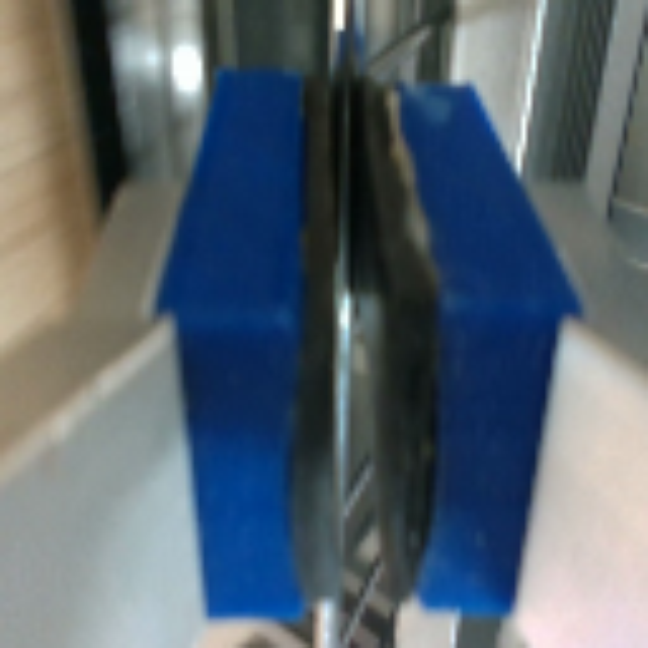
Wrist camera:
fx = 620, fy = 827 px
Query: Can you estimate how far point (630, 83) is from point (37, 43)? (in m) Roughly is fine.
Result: About 0.27 m
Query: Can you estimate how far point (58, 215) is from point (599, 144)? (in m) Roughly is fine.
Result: About 0.25 m
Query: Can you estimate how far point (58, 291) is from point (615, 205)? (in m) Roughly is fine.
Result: About 0.28 m
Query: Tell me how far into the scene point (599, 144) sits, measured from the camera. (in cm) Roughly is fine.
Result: About 31 cm
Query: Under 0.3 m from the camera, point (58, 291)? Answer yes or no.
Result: Yes
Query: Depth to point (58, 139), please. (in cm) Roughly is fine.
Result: About 16 cm
